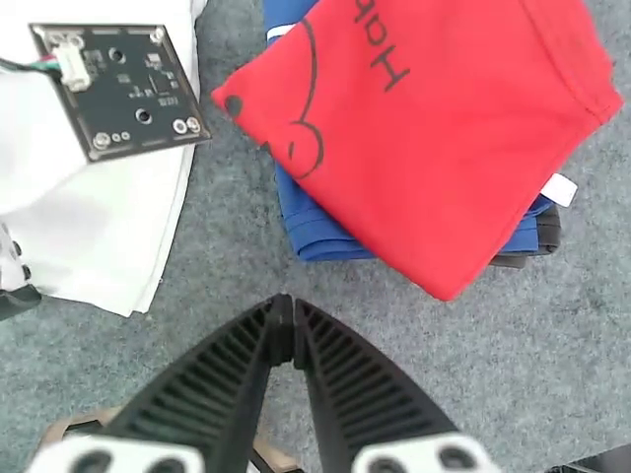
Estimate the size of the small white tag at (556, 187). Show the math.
Actual size ≈ 1.6 cm
Opposite edges: (547, 181), (572, 198)
Apparent size = sqrt((572 - 547)^2 + (198 - 181)^2) = 30 px
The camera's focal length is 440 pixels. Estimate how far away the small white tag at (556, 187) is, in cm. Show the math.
Distance = focal length * actual size / apparent size = 440 * 1.6 / 30 = 23.5 cm
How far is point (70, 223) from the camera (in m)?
0.216
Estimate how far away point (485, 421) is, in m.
0.278
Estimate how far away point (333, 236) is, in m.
0.209
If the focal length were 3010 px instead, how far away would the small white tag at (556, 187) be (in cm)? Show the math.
Distance = focal length * actual size / apparent size = 3010 * 1.6 / 30 = 160.5 cm
